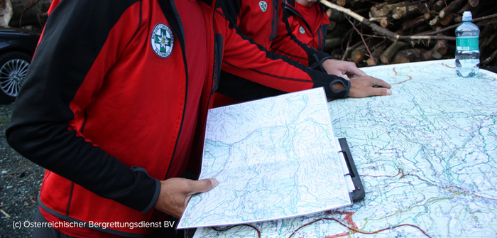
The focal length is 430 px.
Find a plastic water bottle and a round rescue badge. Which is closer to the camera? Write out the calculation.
Plastic water bottle: at (467, 47), depth ≈ 138.2 cm
Round rescue badge: at (162, 40), depth ≈ 89.1 cm
Compare the depths: 89.1 < 138.2
Closer: round rescue badge
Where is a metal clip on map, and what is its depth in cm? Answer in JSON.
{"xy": [352, 171], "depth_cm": 87.3}
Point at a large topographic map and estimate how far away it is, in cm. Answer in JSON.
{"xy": [269, 162], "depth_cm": 92.0}
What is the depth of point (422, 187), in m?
0.816
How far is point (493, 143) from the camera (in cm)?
91.8
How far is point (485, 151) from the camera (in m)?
0.895
